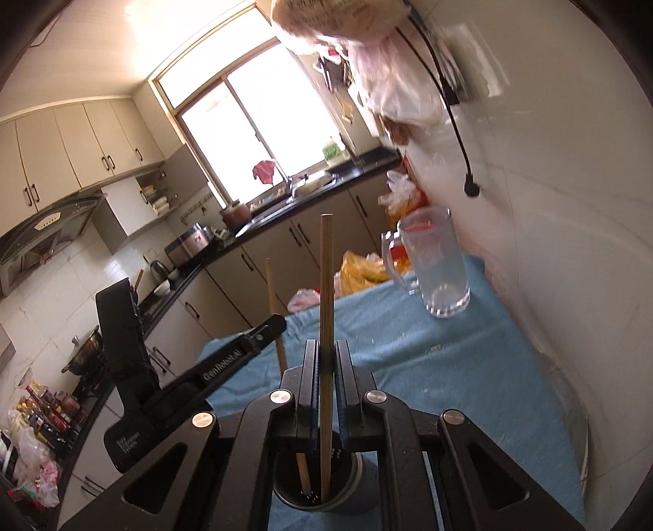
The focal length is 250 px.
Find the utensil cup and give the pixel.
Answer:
(347, 500)

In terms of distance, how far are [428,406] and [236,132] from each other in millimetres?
2130

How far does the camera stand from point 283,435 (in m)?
0.07

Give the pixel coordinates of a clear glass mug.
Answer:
[435,266]

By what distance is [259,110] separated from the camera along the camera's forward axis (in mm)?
1573

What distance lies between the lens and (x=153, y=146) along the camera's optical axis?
1581 mm

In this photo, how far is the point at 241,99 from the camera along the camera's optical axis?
1.52 meters

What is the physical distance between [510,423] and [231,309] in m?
1.78

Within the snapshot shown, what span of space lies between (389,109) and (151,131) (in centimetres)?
223.6

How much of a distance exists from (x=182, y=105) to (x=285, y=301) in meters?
1.94

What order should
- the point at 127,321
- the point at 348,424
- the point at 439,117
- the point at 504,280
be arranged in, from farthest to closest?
the point at 504,280 → the point at 439,117 → the point at 127,321 → the point at 348,424

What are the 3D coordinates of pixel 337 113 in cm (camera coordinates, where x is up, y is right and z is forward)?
(117.5, 11.0, 146.0)

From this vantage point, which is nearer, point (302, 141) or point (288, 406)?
point (288, 406)

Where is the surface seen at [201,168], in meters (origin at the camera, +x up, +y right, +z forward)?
(0.950, -1.001, 1.755)

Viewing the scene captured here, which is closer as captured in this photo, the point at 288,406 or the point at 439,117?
the point at 288,406

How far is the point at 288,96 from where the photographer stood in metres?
1.50

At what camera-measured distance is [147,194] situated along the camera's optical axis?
1592mm

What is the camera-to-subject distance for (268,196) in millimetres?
1940

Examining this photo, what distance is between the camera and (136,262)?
159.4cm
